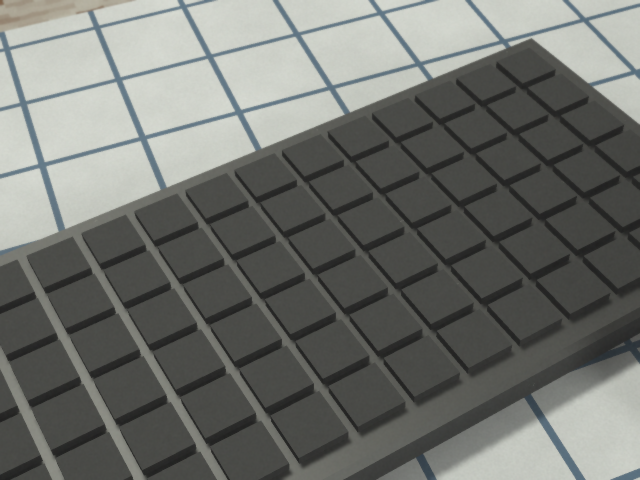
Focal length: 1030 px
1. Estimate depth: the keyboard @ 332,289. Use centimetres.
32.0 cm
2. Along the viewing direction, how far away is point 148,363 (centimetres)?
30.6 cm
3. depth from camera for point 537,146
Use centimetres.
36.2 cm
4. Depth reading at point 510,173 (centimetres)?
35.3 cm
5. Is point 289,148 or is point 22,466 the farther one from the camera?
point 289,148
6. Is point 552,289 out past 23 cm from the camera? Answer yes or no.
yes
